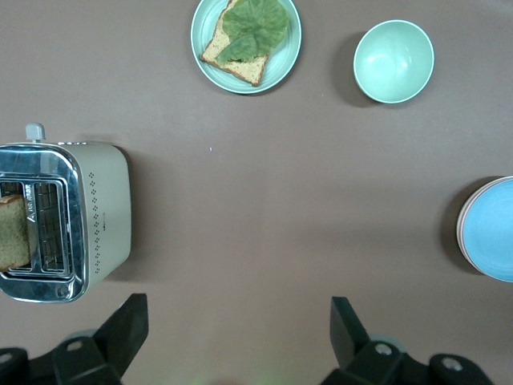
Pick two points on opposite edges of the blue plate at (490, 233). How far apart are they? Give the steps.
True size: about 17.0 cm
Opposite edges: (484, 185), (484, 273)
Apparent size = 273 - 185 = 88 px
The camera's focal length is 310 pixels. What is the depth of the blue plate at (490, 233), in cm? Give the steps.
Distance = focal length * true size / apparent size = 310 * 17.0 / 88 = 59.9 cm
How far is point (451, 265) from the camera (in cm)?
62.9
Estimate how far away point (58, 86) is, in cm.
60.4
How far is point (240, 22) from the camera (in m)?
0.544
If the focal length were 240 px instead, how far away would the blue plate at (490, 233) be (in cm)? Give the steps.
Distance = focal length * true size / apparent size = 240 * 17.0 / 88 = 46.4 cm
